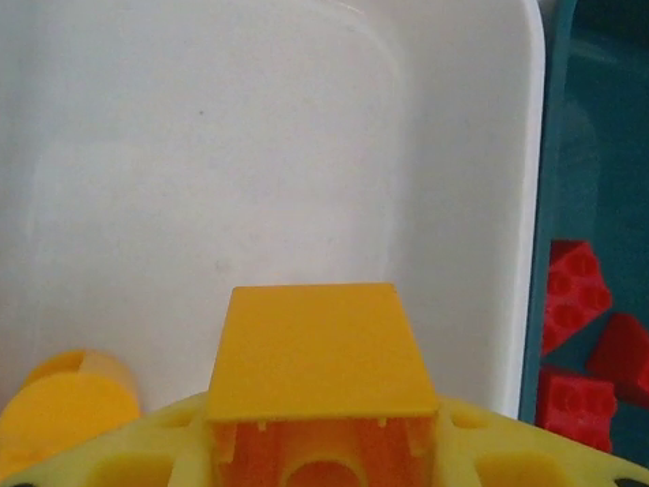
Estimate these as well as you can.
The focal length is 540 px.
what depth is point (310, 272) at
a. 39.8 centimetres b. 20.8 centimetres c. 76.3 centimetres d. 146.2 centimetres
b. 20.8 centimetres

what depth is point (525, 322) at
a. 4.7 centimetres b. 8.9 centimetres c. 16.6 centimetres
c. 16.6 centimetres

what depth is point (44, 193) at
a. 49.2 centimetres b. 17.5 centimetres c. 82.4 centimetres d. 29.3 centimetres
b. 17.5 centimetres

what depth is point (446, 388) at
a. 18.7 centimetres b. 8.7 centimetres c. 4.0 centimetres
a. 18.7 centimetres

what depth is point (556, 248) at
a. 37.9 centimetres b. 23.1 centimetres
b. 23.1 centimetres

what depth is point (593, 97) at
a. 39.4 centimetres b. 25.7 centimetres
b. 25.7 centimetres

